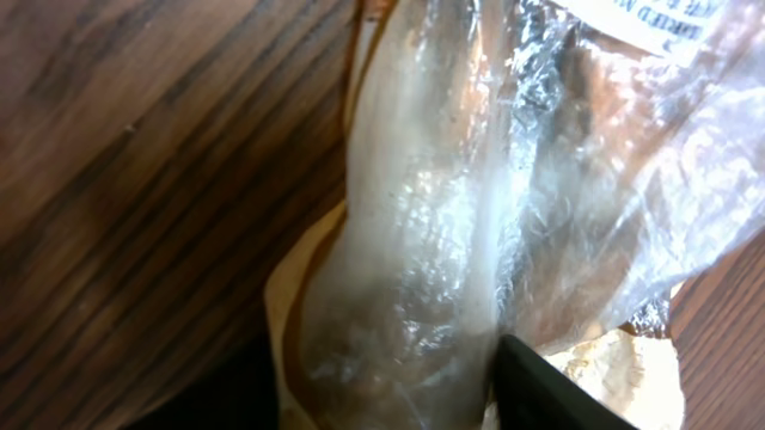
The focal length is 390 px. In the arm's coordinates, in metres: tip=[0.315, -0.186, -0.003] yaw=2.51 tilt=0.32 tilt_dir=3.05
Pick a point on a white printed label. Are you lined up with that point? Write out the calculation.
White printed label: at (665, 25)
Spot straight below the gripper: (379, 353)
Error right in the picture: about 0.076 m
Error up in the picture: about 0.079 m
Picture right, in the arm's axes = (cos(yaw), sin(yaw)) = (cos(2.51), sin(2.51)) = (-0.807, 0.590)
Picture up, in the arm's axes = (-sin(yaw), cos(yaw)) = (-0.590, -0.807)
Move = error right * picture right + error up * picture up = 0.076 * (-0.807, 0.590) + 0.079 * (-0.590, -0.807) = (-0.108, -0.019) m
Goal = tip + move = (0.315, -0.186) + (-0.108, -0.019) = (0.207, -0.205) m
Length of the move = sqrt((-0.108)^2 + (-0.019)^2) = 0.110 m
Lined up (within 0.02 m)? 0.110 >= 0.02, so no
